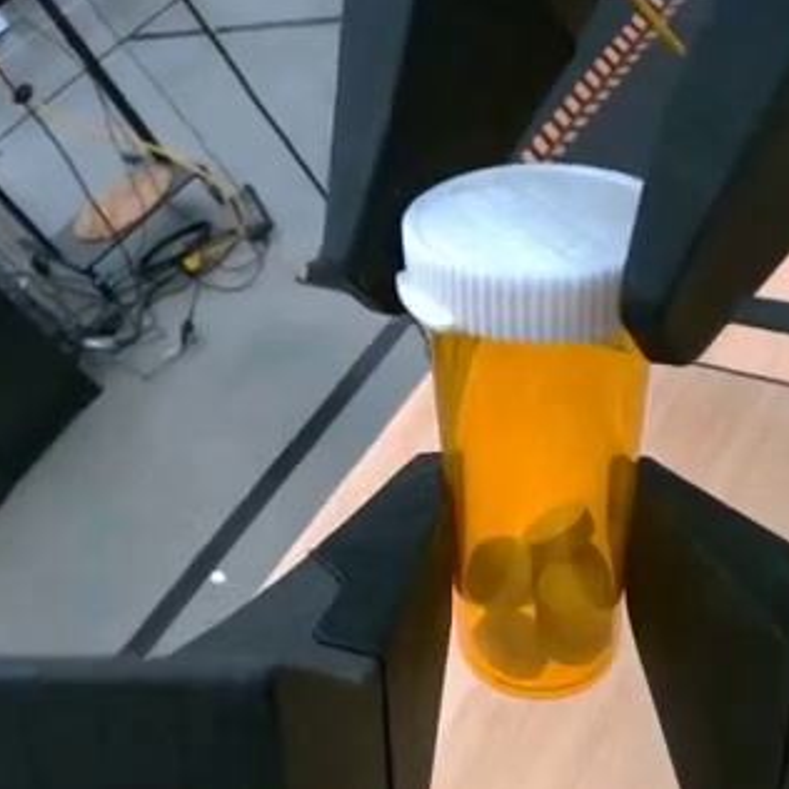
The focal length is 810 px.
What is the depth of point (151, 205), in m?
2.624
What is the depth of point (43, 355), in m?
2.136
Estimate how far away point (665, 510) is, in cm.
8.7
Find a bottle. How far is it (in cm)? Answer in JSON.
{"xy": [515, 230], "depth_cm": 7.2}
